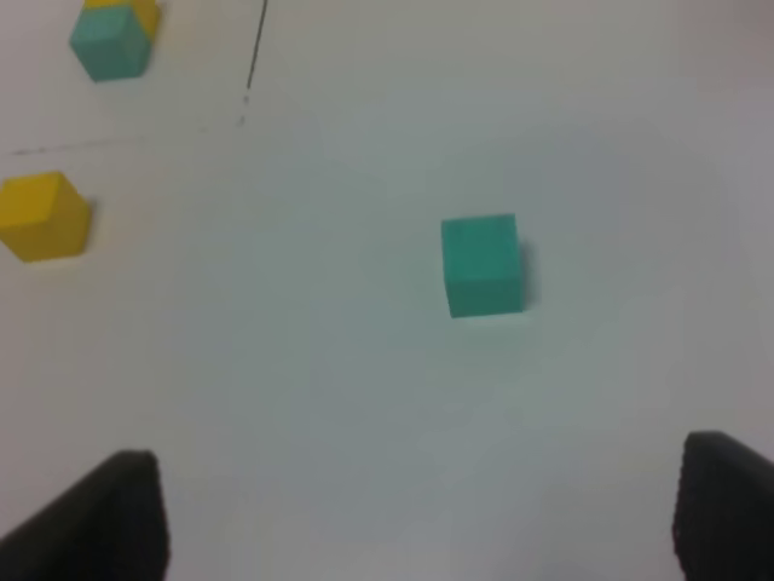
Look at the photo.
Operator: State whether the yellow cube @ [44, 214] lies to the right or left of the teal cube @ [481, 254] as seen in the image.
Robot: Left.
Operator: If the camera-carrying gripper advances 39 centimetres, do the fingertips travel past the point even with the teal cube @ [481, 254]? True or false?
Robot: True.
